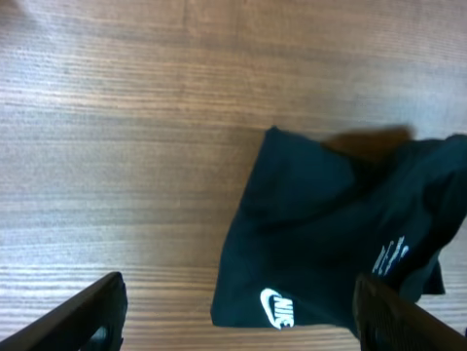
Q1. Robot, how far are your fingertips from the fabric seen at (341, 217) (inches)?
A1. approx 6.9 in

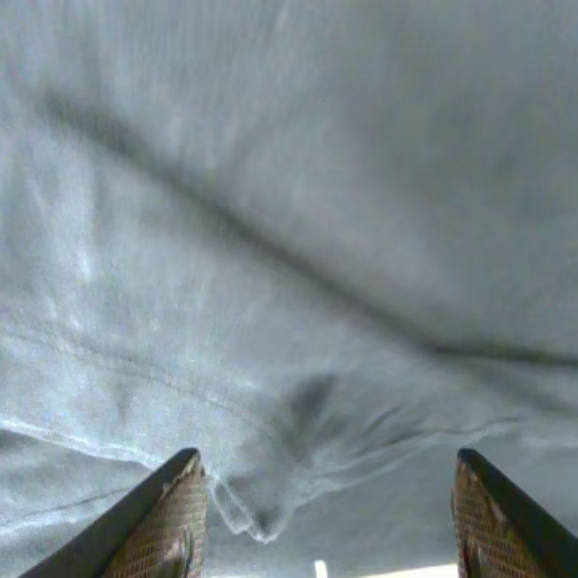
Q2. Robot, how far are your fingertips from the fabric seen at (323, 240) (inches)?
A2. approx 2.6 in

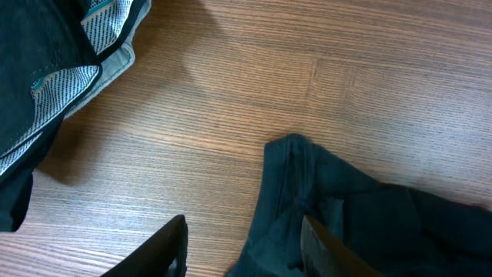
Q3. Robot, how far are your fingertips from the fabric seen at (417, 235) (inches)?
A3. approx 9.0 in

